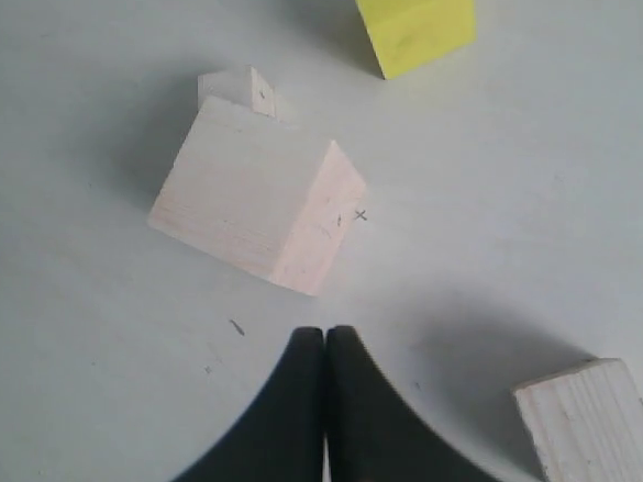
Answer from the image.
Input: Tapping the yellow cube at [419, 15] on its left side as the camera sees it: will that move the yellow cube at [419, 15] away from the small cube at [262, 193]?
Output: yes
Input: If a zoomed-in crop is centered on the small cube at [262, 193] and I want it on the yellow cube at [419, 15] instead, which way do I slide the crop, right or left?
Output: right
